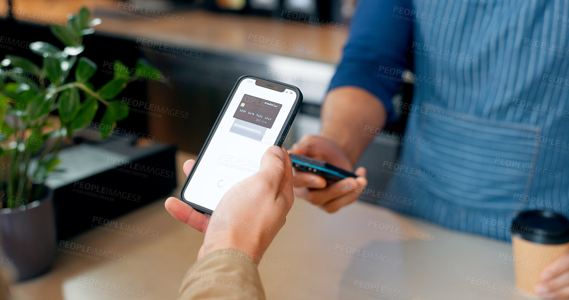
Of the apron pocket and the smartphone at pixel (240, 139), the one sitting further away is the apron pocket.
Judging from the image, the smartphone at pixel (240, 139) is about 160 mm long.
The width of the smartphone at pixel (240, 139) is 60 mm.
